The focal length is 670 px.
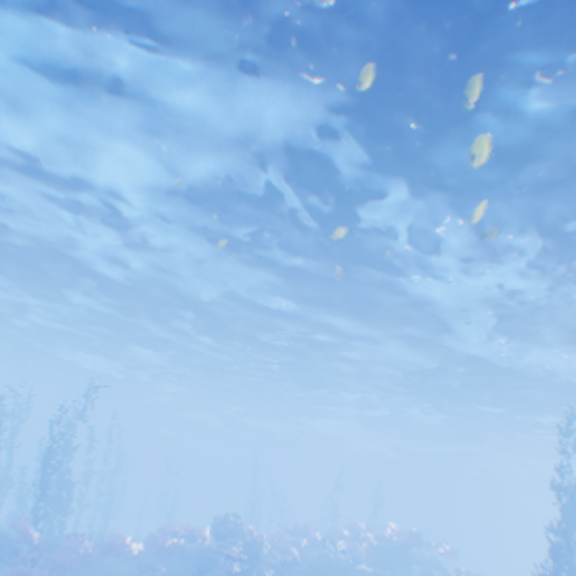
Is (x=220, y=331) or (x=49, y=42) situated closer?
(x=49, y=42)

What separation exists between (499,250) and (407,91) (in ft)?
26.1

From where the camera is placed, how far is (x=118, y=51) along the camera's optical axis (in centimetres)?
1464

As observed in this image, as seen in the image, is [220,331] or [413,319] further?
[220,331]

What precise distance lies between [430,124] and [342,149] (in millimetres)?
2337

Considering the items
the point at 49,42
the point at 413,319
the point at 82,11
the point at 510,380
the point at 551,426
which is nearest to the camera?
the point at 82,11

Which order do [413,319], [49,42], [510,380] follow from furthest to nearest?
[510,380] > [413,319] > [49,42]

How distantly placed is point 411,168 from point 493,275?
7.01 m

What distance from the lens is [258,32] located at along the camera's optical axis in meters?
13.5

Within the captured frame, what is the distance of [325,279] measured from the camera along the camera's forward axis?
25.4 meters

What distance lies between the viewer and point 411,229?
20.3 m

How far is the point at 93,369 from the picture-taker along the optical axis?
5254 centimetres

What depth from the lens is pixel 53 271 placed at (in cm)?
2971

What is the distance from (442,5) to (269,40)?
333cm

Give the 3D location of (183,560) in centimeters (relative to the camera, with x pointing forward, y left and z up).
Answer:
(2618, 433, -1125)

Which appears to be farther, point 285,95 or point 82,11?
point 285,95

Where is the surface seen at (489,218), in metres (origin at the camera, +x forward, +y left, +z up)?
(19.01, -5.45, 1.76)

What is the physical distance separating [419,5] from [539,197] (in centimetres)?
717

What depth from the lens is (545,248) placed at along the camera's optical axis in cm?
2015

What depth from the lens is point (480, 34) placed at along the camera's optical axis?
501 inches

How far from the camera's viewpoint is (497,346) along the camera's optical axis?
2981 cm

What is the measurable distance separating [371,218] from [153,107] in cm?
710

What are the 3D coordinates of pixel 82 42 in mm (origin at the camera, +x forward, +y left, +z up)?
(14556, 4334, 5021)
